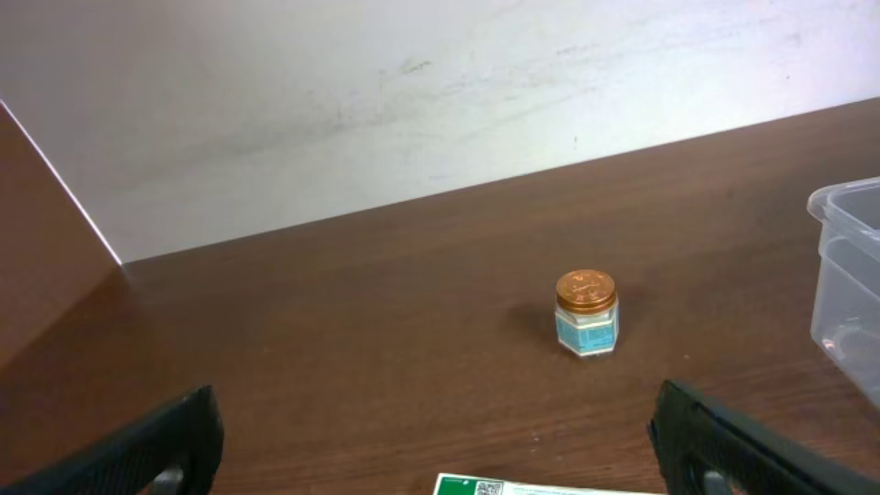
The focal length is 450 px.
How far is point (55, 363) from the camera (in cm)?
47.8
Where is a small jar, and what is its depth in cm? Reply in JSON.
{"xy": [587, 321], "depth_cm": 29.9}
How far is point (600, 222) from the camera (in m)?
0.47
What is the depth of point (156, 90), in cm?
55.9
